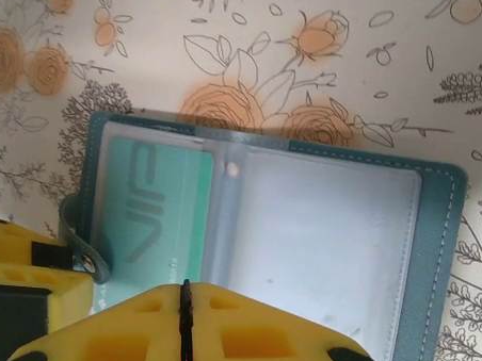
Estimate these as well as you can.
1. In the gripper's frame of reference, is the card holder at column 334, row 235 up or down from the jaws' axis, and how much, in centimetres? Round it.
Down 2cm
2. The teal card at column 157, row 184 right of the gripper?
No
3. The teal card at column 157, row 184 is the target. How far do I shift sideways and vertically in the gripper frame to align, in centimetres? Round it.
Left 1cm / down 2cm
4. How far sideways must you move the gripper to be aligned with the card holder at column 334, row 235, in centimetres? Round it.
Right 5cm
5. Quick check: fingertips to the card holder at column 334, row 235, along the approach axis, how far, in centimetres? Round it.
Around 5cm
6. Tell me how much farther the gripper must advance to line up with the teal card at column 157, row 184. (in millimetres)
Around 88mm
